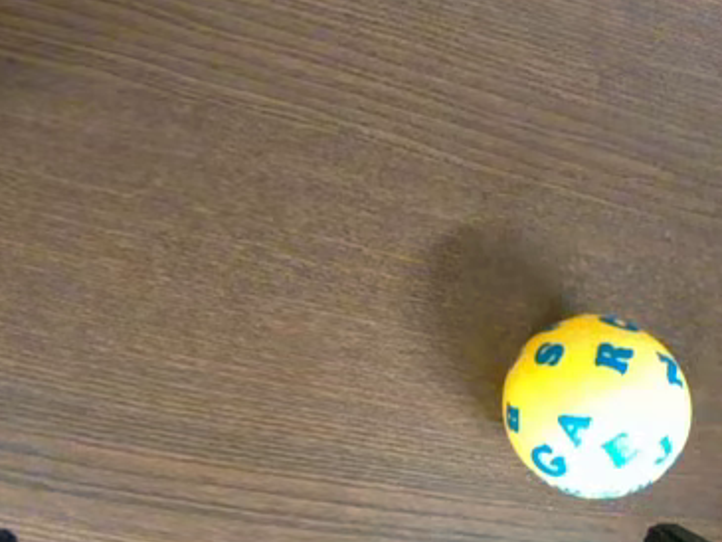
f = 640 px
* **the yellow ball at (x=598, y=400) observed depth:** 211 millimetres
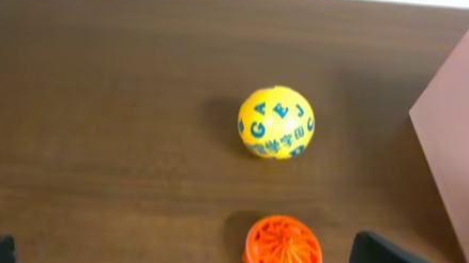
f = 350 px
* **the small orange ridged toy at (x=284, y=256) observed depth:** 238 millimetres
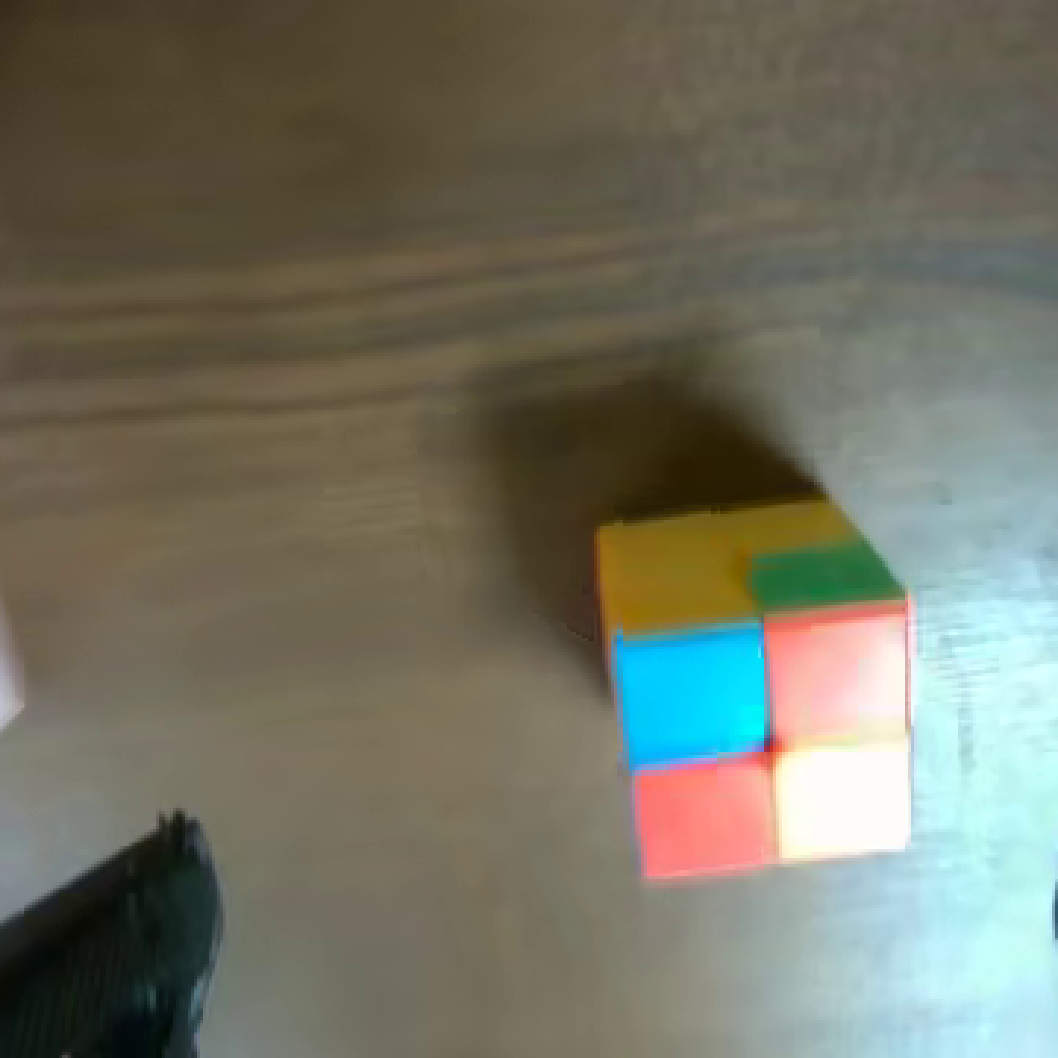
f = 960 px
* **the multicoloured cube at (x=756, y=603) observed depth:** 163 millimetres
